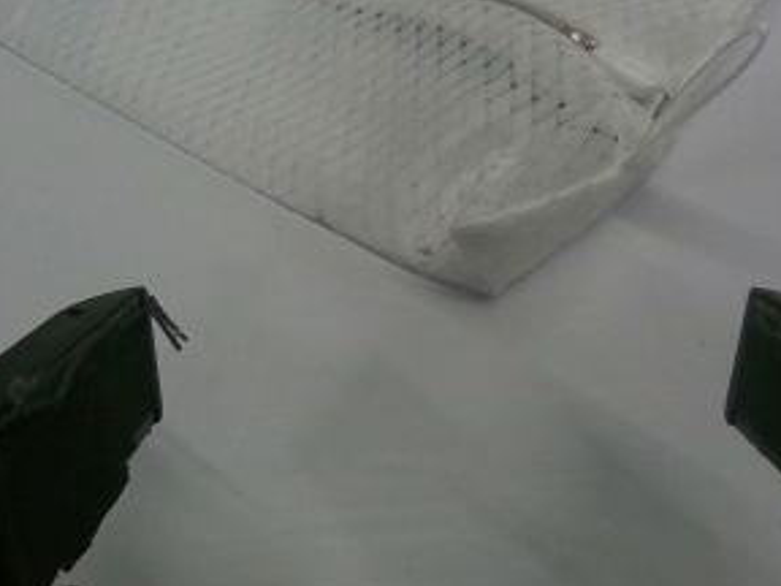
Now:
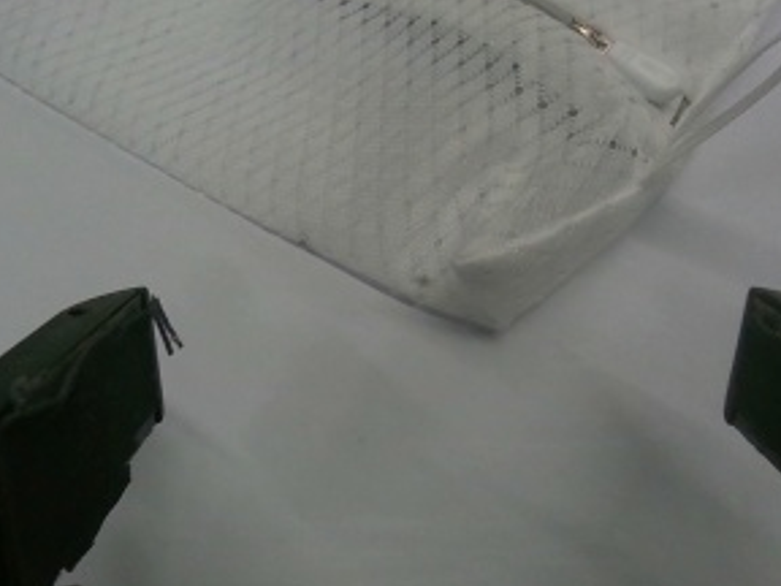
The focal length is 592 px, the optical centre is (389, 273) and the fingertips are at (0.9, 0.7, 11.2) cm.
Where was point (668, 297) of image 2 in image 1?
[650, 272]
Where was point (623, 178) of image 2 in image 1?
[605, 160]
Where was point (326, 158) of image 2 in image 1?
[342, 145]
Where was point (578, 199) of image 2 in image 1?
[564, 177]
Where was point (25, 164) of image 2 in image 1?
[73, 152]
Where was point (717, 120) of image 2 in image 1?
[687, 109]
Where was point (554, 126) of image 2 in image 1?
[545, 116]
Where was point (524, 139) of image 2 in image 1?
[518, 128]
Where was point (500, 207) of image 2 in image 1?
[495, 185]
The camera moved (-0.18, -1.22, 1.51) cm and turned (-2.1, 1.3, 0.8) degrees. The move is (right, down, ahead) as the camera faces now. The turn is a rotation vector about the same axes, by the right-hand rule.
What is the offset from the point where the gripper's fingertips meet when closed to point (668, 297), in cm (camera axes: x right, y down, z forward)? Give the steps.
Same point in image 1: (650, 272)
Lens distortion: small
Without the rotation = (650, 272) rotated by (2.1, -1.3, -0.8) degrees = (634, 247)
Shift in y = 247 - 297 = -50 px
Pixels from centre = 247 - 273 = -26 px
Depth = (focal length × move down - pixels from centre × move ahead) / shift = (592 × (-1.22) - (-26) × 1.51) / (-50) = (-722.24 - (-39.26)) / (-50) = -682.98 / (-50) = 13.7 cm
Right of the camera = (x - centre x) × depth / focal length = (668 - 389) × 13.7 / 592 = 6.5 cm
Down from the camera = (y - centre y) × depth / focal length = (297 - 273) × 13.7 / 592 = 0.6 cm
From the fingertips = (right, down, depth) - fingertips = (6.5, 0.6, 13.7) - (0.9, 0.7, 11.2) = (5.6, -0.1, 2.5) cm
Between the fingers? no
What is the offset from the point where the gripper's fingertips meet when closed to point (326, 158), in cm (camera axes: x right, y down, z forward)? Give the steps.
Same point in image 1: (342, 145)
Lens distortion: small
Without the rotation = (342, 145) rotated by (2.1, -1.3, -0.8) degrees = (326, 123)
Shift in y = 123 - 158 = -35 px
Pixels from centre = 123 - 273 = -150 px
Depth = (focal length × move down - pixels from centre × move ahead) / shift = (592 × (-1.22) - (-150) × 1.51) / (-35) = (-722.24 - (-226.5)) / (-35) = -495.74 / (-35) = 14.2 cm
Right of the camera = (x - centre x) × depth / focal length = (326 - 389) × 14.2 / 592 = -1.5 cm
Down from the camera = (y - centre y) × depth / focal length = (158 - 273) × 14.2 / 592 = -2.8 cm
From the fingertips = (right, down, depth) - fingertips = (-1.5, -2.8, 14.2) - (0.9, 0.7, 11.2) = (-2.4, -3.5, 3.0) cm
Between the fingers? no
